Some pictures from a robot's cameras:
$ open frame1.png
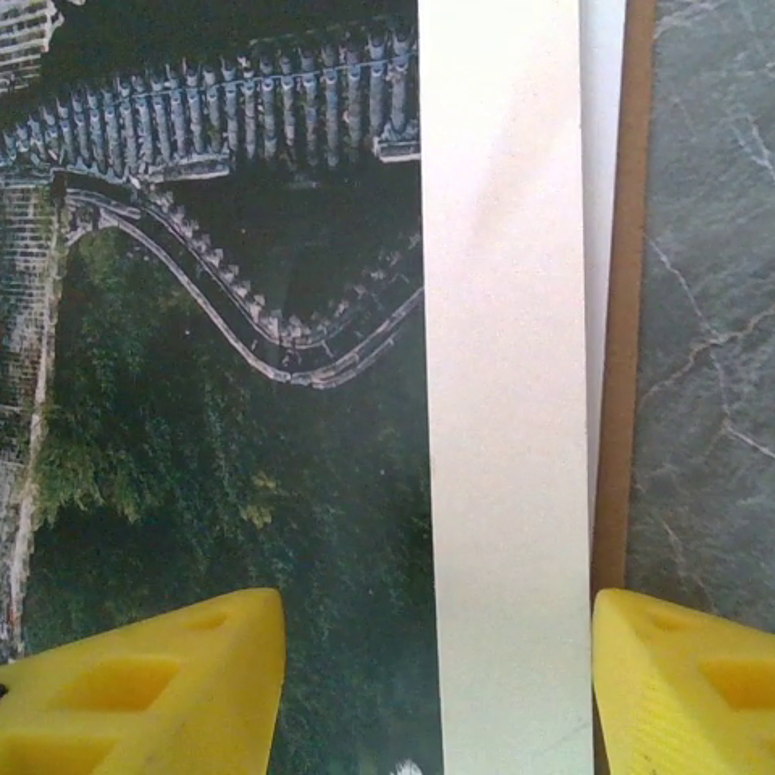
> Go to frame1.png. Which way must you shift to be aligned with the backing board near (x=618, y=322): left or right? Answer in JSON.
{"estimate": "right"}
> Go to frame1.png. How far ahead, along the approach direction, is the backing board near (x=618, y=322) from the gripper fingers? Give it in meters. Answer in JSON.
{"estimate_m": 0.021}
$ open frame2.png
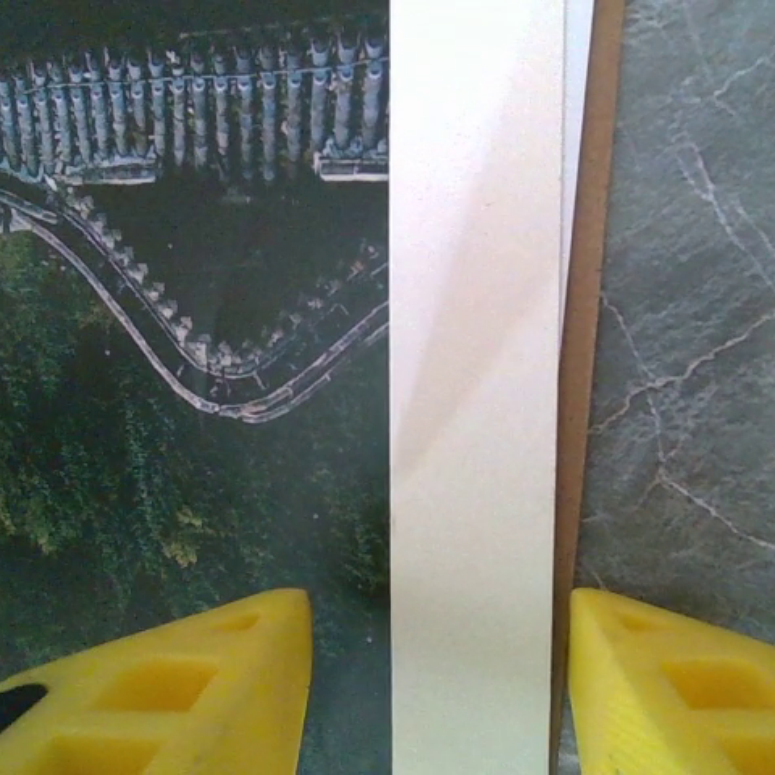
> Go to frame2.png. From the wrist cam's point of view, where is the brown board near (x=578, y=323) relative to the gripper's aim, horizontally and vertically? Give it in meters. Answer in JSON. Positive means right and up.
{"right_m": 0.019, "up_m": 0.041}
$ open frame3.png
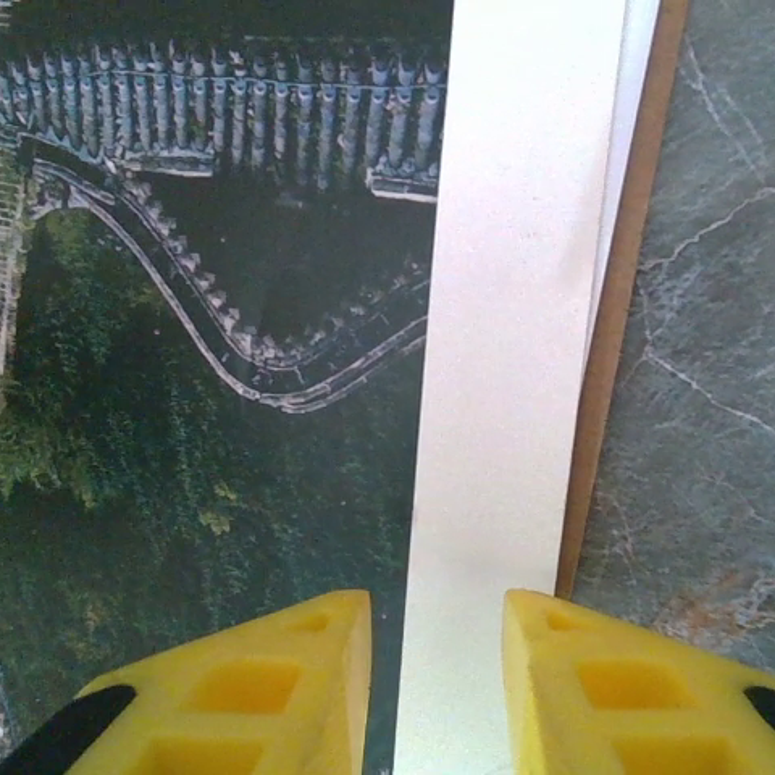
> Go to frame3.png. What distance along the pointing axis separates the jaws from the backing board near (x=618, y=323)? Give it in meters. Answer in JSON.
{"estimate_m": 0.021}
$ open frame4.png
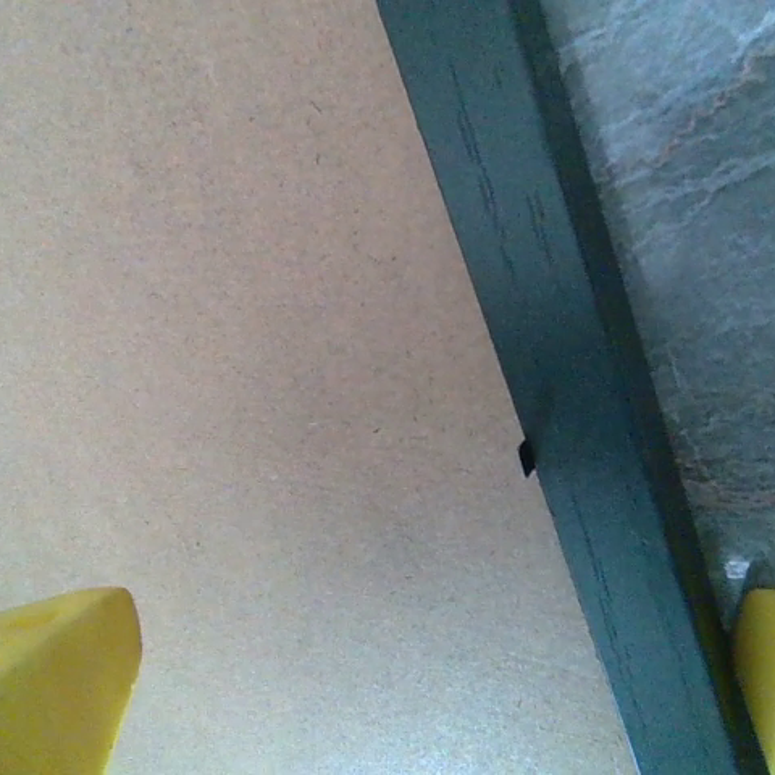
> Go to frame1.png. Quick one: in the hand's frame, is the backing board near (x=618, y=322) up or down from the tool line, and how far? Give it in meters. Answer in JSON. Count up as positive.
{"up_m": 0.039}
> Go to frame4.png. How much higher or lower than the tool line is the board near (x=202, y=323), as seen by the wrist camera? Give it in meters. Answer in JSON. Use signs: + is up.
{"up_m": 0.030}
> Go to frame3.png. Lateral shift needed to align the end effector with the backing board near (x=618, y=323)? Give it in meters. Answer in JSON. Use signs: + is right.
{"right_m": 0.027}
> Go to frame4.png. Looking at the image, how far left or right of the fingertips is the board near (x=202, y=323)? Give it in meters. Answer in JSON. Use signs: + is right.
{"right_m": -0.045}
